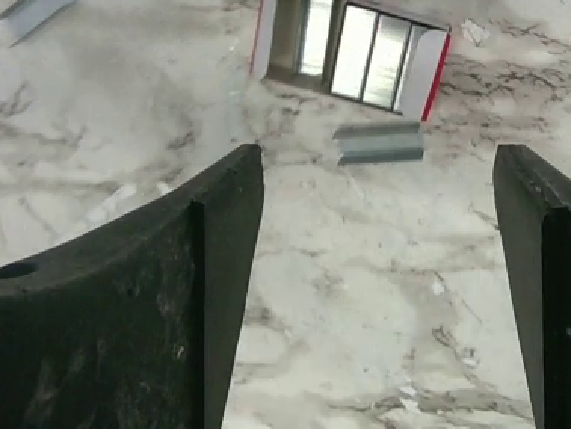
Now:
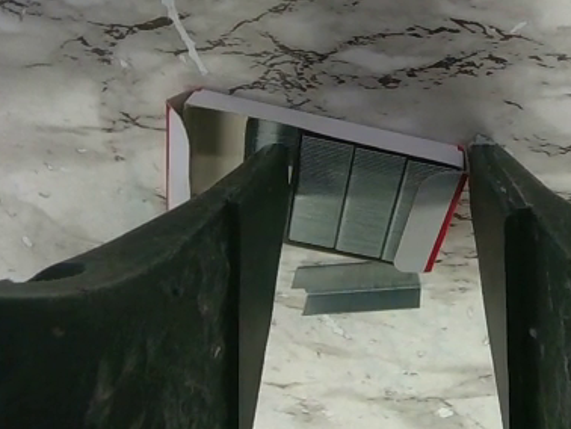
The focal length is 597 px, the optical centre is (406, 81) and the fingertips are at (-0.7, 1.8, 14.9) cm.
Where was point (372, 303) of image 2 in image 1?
[387, 163]
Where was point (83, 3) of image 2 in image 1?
out of view
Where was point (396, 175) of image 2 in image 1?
[404, 35]
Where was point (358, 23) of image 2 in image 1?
out of view
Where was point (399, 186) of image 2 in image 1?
[407, 44]
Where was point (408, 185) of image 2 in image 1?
[412, 43]
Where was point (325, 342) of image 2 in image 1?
[350, 207]
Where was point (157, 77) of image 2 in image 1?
out of view
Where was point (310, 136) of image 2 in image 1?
[351, 6]
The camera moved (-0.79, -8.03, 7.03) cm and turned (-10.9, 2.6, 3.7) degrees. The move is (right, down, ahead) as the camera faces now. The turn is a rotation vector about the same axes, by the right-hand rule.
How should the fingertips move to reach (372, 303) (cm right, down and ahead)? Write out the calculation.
Same point in image 1: (387, 163)
Lens distortion: small
With the camera's turn undone = (387, 163) rotated by (10.9, -2.6, -3.7) degrees = (362, 51)
Shift in y = 51 - 303 = -252 px
Pixels from centre = 51 - 81 = -30 px
Depth = (focal length * move down - pixels from centre * move ahead) / shift = (597 * (-8.03) - (-30) * 7.03) / (-252) = (-4793.91 - (-210.9)) / (-252) = -4583.01 / (-252) = 18.2 cm
Right of the camera = (x - centre x) * depth / focal length = (372 - 406) * 18.2 / 597 = -1.0 cm
Down from the camera = (y - centre y) * depth / focal length = (303 - 81) * 18.2 / 597 = 6.8 cm
Offset = (right, down, depth) - fingertips = (-1.0, 6.8, 18.2) - (-0.7, 1.8, 14.9) = (-0.3, 5.0, 3.3) cm
Is that point where the fingertips would close? no
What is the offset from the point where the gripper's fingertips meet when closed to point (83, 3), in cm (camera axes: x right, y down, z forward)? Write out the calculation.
Same point in image 1: out of view, so can't triangulate
Estimated depth ~ 13.4 cm
Right of the camera = (x - centre x) * depth / focal length = (83 - 406) * 13.4 / 597 = -7.2 cm
Down from the camera = (y - centre y) * depth / focal length = (3 - 81) * 13.4 / 597 = -1.8 cm
Offset = (right, down, depth) - fingertips = (-7.2, -1.8, 13.4) - (-0.7, 1.8, 14.9) = (-6.5, -3.6, -1.5) cm
Is that point where the fingertips would close? no
